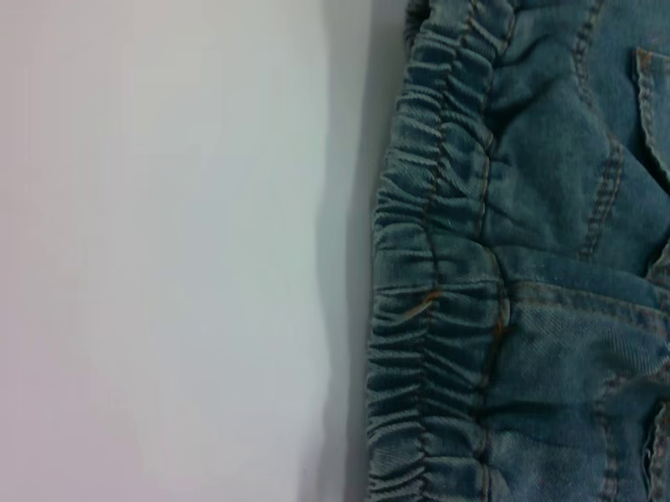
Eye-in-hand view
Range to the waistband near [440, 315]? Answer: About 209 millimetres
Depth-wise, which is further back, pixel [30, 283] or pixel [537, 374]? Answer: Pixel [537, 374]
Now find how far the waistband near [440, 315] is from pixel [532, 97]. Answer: About 95 millimetres
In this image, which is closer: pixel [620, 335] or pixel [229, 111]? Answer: Pixel [229, 111]
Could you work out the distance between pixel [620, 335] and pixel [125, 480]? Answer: About 173 millimetres
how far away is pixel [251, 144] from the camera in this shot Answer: About 202 millimetres
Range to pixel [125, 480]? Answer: About 169 millimetres
